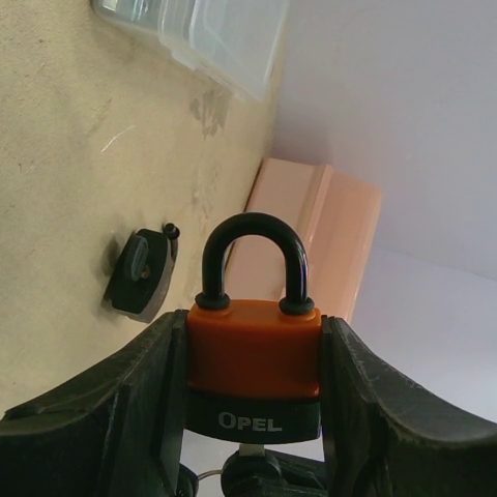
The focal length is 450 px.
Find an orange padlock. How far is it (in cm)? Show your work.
Location: (253, 337)
Opposite edges: (253, 442), (255, 212)
Apparent size = √((255 − 253)² + (442 − 212)²) = 230 px
Actual size ≈ 6.9 cm
Distance from the camera = focal length × actual size / apparent size = 450 × 6.9 / 230 = 13.5 cm
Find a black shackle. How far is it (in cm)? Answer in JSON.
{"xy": [250, 223], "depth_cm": 12.9}
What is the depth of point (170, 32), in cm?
17.5
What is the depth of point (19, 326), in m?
0.201
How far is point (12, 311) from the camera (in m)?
0.192
